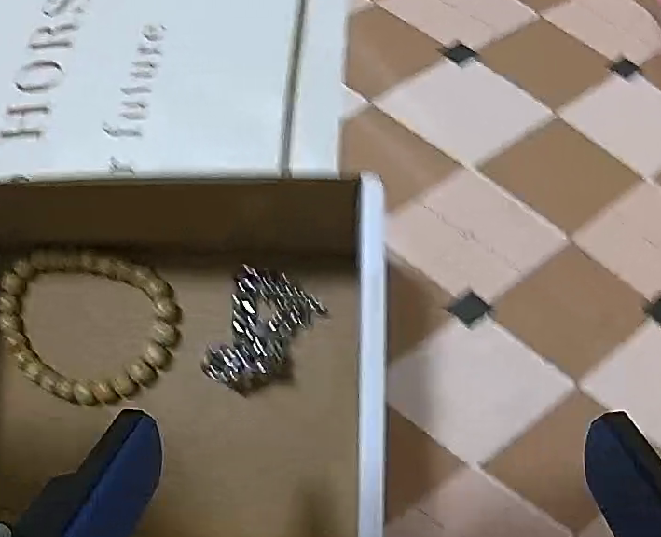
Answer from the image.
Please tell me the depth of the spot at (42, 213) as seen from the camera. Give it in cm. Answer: 19.2 cm.
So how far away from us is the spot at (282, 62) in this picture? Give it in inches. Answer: 10.0 in.
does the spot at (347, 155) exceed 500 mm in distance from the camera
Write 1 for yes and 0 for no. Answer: 0
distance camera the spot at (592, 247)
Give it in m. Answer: 0.221 m.
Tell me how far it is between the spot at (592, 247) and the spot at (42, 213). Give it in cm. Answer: 21.6 cm.
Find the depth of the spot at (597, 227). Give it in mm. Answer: 223 mm.
